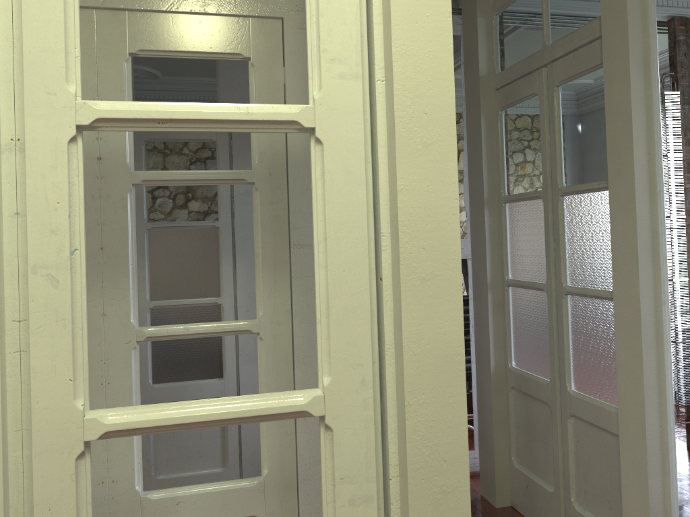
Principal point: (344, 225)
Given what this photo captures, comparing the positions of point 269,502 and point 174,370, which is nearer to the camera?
point 269,502

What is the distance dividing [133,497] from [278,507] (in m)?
0.41

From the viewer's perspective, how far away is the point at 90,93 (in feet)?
5.37

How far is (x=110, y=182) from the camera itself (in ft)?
5.39

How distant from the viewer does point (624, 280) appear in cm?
211

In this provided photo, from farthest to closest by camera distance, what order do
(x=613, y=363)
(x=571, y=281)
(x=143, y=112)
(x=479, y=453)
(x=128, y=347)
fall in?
(x=479, y=453), (x=571, y=281), (x=613, y=363), (x=128, y=347), (x=143, y=112)

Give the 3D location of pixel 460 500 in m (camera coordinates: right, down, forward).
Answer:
(0.18, 0.42, 0.91)

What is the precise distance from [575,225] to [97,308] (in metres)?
1.90

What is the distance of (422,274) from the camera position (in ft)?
2.96

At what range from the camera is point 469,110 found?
3.25 metres

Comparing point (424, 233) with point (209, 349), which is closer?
point (424, 233)

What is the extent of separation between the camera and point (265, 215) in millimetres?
1742

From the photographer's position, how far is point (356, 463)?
35.8 inches

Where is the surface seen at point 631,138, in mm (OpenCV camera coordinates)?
(988, -300, 2056)

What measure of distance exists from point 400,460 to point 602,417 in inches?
70.1

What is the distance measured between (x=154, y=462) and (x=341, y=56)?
2811 millimetres

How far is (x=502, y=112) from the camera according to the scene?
3.10 m

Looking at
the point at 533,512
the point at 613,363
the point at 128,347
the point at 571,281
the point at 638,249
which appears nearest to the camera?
the point at 128,347

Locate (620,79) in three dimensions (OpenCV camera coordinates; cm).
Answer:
(97, -51, 210)

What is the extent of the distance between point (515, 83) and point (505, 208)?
630mm

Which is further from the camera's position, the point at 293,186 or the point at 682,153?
the point at 682,153

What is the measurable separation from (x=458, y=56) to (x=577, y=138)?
235 centimetres

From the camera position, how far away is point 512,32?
2.98 meters
